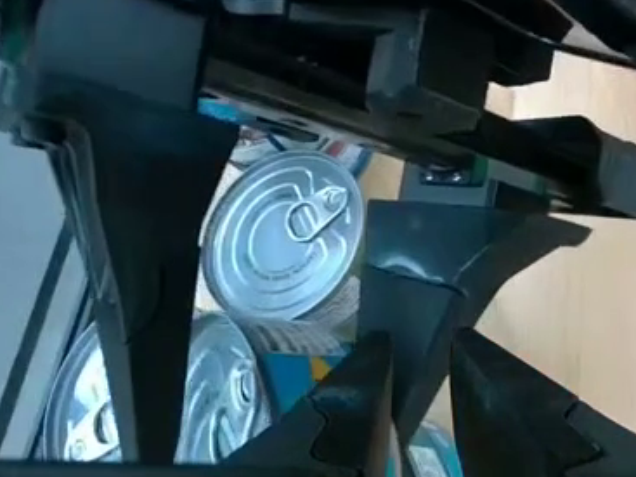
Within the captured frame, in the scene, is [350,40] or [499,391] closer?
[499,391]

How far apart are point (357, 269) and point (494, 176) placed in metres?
0.117

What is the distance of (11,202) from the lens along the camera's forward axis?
2.102 meters

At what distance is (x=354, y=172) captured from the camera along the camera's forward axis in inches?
12.64

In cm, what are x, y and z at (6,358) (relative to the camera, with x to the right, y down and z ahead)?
(-95.0, 36.8, 179.8)

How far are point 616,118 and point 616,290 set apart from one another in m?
0.106

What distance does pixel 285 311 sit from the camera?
0.806 ft

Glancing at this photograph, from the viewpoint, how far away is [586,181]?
135 mm

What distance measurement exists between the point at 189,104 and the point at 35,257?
2049 millimetres

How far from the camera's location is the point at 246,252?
0.268m

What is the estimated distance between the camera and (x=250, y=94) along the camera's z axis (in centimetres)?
10.6

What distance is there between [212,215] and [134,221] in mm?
198

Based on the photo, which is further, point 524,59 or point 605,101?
point 605,101

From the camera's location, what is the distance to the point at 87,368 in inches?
9.46

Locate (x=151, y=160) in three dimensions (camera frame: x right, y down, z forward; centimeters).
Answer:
(-2.4, -1.1, 8.6)

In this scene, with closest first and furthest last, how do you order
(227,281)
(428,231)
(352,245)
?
(428,231) → (352,245) → (227,281)

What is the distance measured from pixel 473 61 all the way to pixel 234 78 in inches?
1.69

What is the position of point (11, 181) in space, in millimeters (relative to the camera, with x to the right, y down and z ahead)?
(-1109, -207, 2156)

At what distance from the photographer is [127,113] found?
0.083 metres

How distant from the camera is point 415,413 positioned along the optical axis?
129 mm

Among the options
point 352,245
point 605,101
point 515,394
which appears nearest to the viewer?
point 515,394

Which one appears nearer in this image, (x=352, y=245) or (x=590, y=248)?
(x=352, y=245)

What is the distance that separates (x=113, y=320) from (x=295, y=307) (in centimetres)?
15.0
